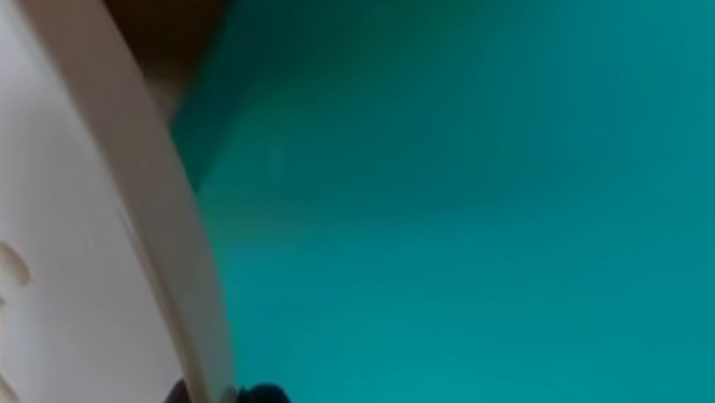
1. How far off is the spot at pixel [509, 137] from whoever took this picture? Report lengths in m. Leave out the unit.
0.219
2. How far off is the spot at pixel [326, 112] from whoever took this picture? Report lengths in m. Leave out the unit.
0.222
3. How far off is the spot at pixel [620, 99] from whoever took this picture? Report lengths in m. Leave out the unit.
0.211
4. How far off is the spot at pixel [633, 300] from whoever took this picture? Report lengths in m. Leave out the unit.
0.233
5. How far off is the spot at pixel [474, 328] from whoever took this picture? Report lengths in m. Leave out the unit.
0.243
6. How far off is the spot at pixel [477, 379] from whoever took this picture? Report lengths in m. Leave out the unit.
0.250
